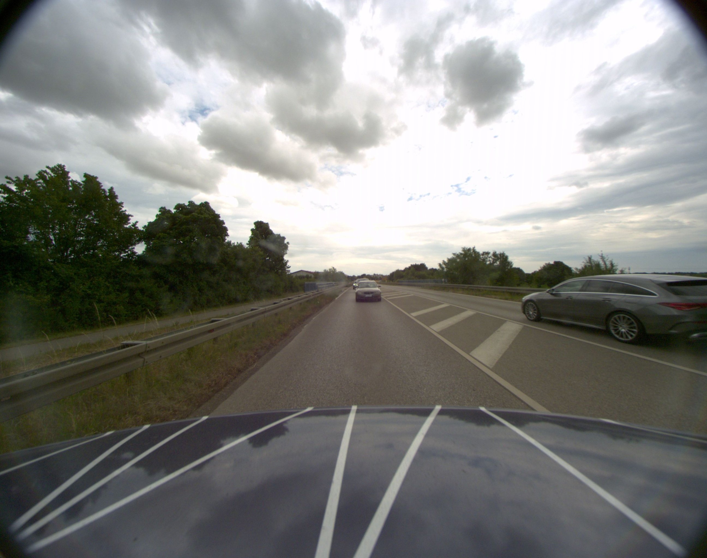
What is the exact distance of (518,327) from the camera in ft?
25.3

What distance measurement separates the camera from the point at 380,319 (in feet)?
33.3

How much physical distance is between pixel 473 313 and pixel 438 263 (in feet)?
77.3

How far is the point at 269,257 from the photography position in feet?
78.5

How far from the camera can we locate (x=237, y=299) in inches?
716

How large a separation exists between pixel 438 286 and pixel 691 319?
25.1 meters

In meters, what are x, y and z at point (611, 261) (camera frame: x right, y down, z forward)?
(13.79, -1.10, 13.32)

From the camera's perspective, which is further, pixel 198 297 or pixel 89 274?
pixel 198 297

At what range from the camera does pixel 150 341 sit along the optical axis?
9.00m

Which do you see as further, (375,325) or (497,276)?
(497,276)

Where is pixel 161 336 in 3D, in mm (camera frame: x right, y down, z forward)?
(-7421, 2110, 9538)

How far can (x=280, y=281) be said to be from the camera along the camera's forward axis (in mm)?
24567

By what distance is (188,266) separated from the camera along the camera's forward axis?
18.8 m

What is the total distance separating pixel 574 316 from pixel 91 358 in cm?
1351

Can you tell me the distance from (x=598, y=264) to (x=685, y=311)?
10.6 meters

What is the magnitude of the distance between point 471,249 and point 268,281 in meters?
22.5

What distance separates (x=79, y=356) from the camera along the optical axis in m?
7.49

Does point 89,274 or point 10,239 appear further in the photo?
point 89,274

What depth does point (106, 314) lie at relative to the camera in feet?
40.2

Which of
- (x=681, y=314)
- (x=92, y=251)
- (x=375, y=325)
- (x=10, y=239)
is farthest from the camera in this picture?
(x=92, y=251)

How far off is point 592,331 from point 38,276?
2035 cm

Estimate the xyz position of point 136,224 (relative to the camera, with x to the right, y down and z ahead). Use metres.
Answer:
(-13.99, -3.63, 15.88)

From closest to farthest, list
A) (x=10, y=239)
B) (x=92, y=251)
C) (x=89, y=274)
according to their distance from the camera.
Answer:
(x=10, y=239) → (x=89, y=274) → (x=92, y=251)
